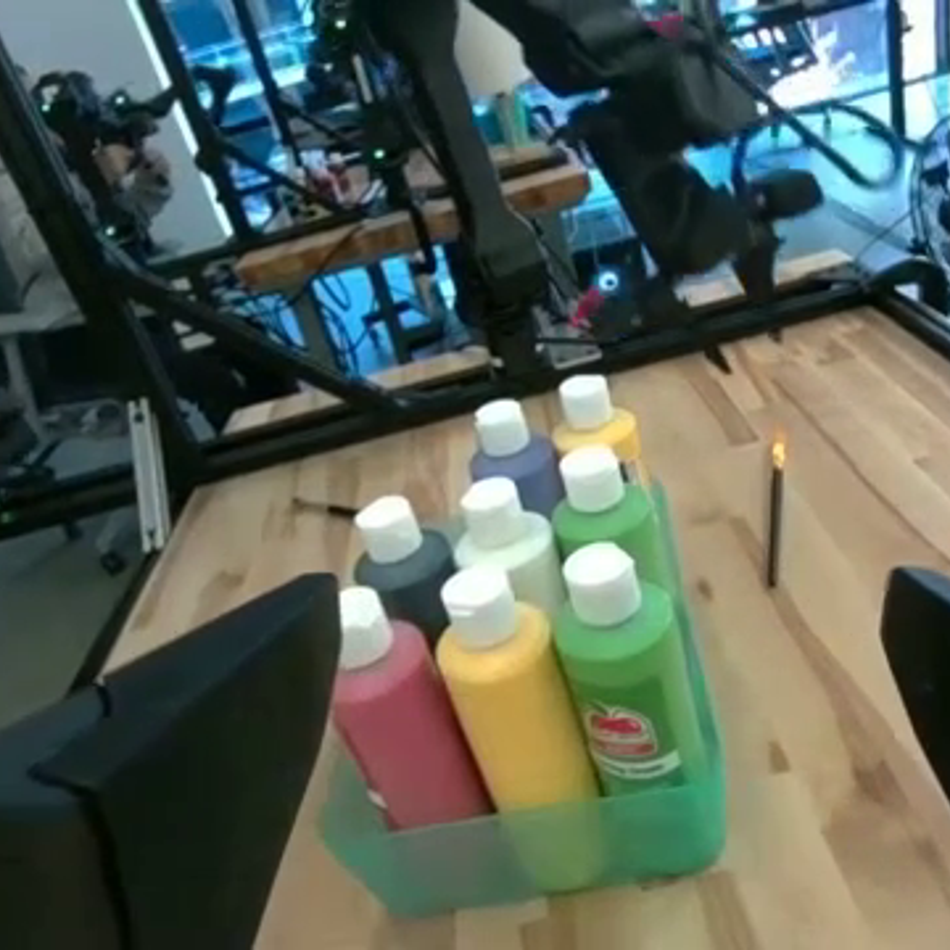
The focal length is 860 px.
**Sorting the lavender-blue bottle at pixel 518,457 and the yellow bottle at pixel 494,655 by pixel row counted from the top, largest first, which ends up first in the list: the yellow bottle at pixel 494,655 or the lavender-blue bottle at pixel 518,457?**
The yellow bottle.

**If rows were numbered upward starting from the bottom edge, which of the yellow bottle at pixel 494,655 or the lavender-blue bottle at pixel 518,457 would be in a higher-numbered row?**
The lavender-blue bottle.

